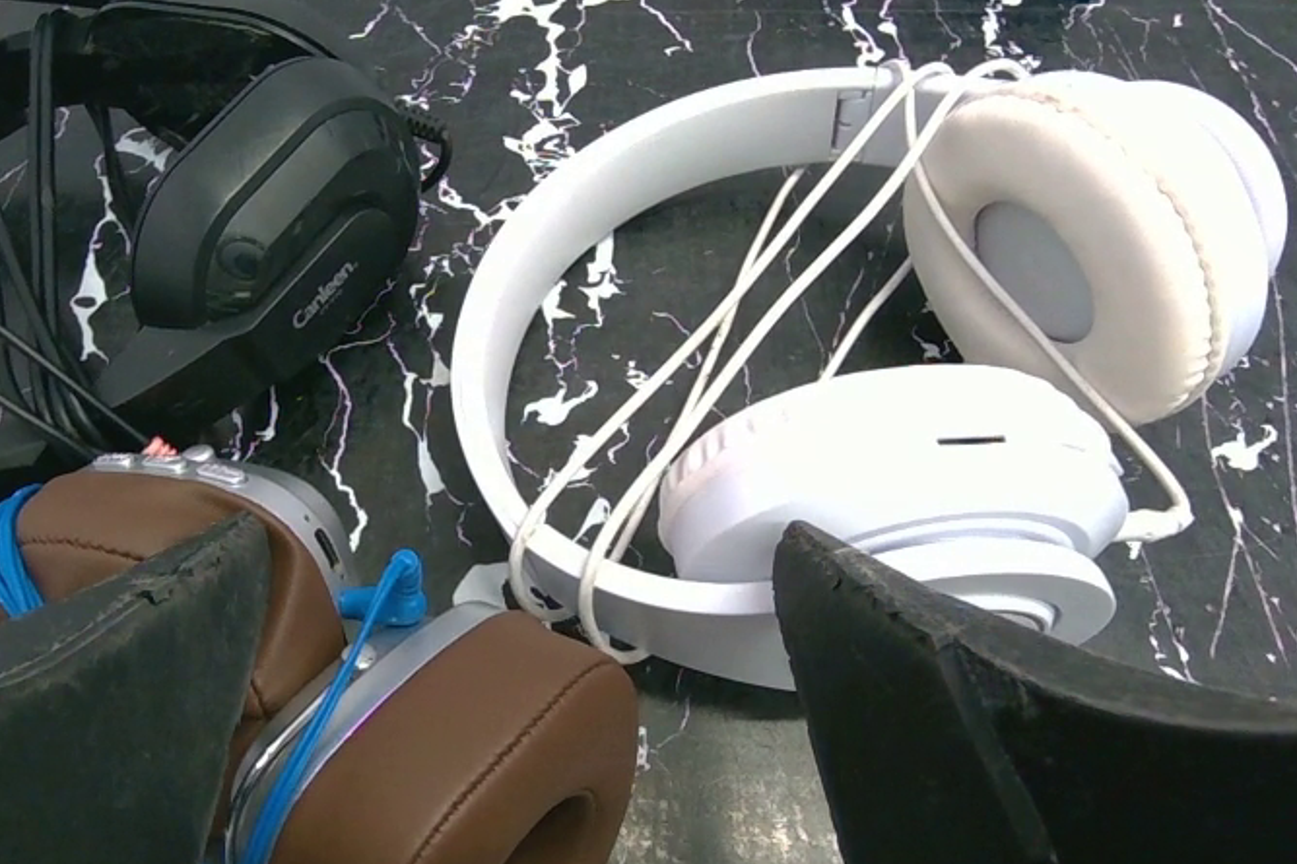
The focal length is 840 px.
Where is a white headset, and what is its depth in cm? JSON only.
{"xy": [1097, 208], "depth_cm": 17.4}
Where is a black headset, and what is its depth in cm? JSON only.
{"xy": [274, 222], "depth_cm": 18.5}
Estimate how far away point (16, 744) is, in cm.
7.6
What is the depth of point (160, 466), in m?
0.175
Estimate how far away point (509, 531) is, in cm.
17.8
